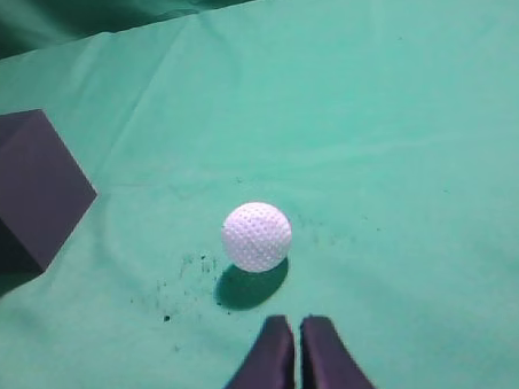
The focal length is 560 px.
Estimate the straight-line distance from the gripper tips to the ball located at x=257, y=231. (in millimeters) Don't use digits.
one hundred seventy-nine millimetres

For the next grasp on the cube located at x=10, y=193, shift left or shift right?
left

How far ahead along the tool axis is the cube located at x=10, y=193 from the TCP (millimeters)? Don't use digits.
two hundred thirty-two millimetres

